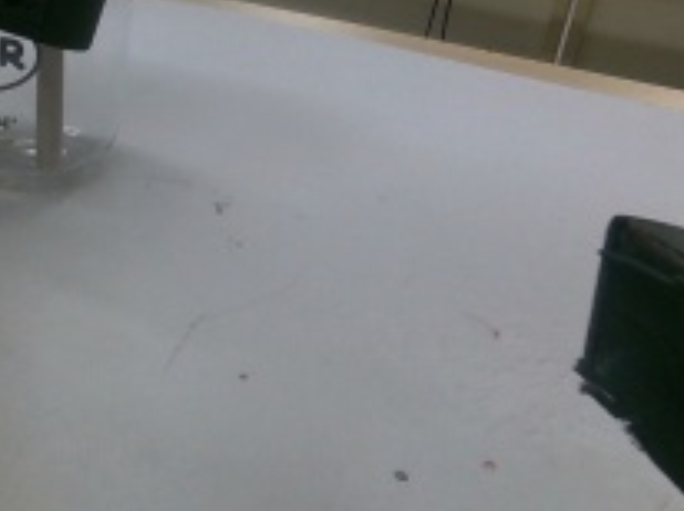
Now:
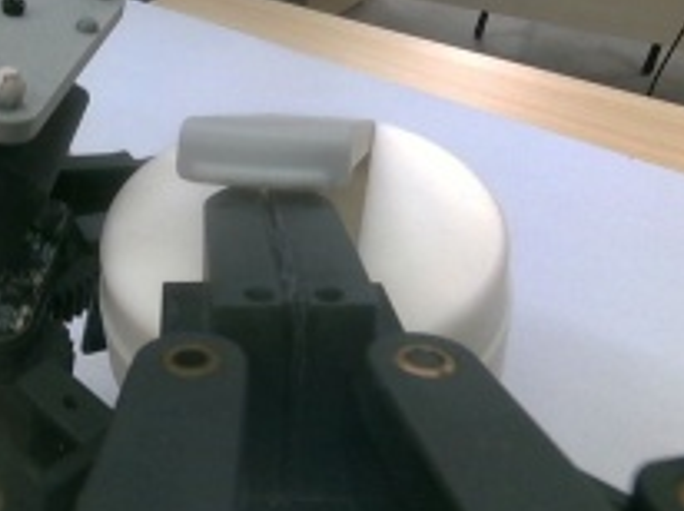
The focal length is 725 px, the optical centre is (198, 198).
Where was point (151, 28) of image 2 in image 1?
out of view
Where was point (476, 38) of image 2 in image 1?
hidden
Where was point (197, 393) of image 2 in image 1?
on the gripper
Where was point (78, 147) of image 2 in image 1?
out of view
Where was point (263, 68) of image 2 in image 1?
out of view
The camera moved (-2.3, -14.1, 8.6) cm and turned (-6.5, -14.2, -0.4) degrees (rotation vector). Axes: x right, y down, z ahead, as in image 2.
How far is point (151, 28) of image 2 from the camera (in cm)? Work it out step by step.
In image 1: out of view, so can't triangulate
Estimated depth ≈ 51.0 cm
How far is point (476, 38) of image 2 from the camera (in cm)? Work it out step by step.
In image 1: hidden, so can't triangulate
Estimated depth ≈ 191.2 cm
